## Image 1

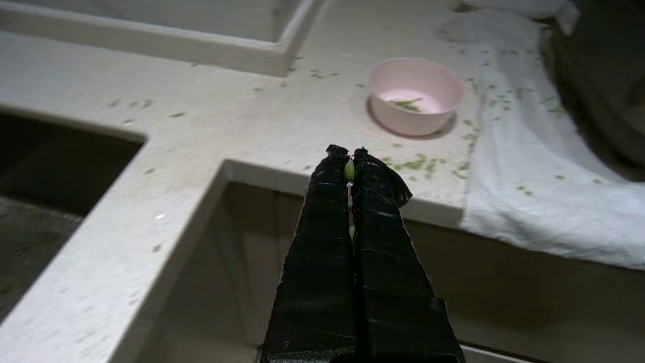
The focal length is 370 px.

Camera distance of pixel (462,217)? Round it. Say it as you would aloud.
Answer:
Sixteen inches.
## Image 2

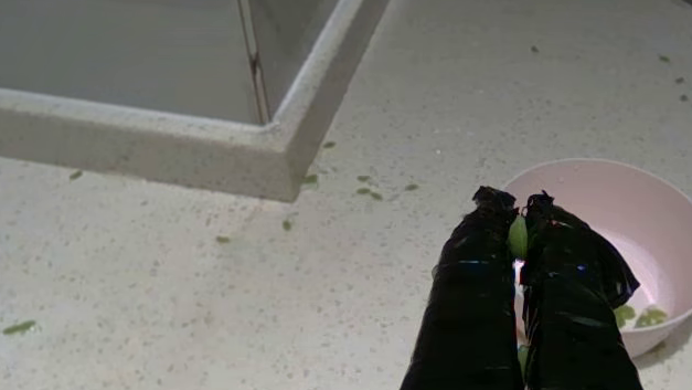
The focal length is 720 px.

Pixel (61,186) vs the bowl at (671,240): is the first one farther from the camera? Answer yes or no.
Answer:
Yes.
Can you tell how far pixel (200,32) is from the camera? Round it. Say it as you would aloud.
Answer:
Sixteen inches.
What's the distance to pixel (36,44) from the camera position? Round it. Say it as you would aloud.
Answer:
Seventeen inches.
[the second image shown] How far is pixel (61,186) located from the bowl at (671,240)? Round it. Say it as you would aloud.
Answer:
Fourteen inches.
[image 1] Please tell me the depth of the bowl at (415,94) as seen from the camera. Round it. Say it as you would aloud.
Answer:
Twenty inches.
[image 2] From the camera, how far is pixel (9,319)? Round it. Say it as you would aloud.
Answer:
Fifteen inches.
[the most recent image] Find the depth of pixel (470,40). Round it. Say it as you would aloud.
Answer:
Twenty-two inches.
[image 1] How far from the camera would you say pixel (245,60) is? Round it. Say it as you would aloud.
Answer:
Twenty-one inches.
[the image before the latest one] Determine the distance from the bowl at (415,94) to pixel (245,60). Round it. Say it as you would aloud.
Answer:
Nine inches.
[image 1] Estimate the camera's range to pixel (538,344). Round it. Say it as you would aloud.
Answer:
Twenty-three inches.
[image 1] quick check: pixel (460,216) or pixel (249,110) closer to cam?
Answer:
Pixel (460,216).
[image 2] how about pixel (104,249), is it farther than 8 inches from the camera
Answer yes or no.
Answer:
Yes.
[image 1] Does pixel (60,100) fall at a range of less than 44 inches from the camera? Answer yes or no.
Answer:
Yes.
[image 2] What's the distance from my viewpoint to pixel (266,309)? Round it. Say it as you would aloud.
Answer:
Fifteen inches.
